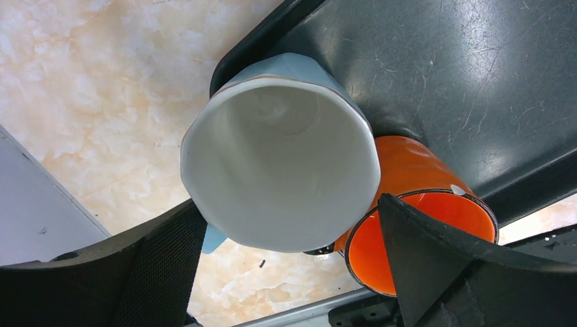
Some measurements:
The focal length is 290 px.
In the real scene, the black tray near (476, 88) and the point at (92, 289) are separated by 246 mm, point to point.
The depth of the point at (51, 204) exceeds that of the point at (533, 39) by 92 mm.
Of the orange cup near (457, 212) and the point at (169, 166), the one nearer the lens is the orange cup near (457, 212).
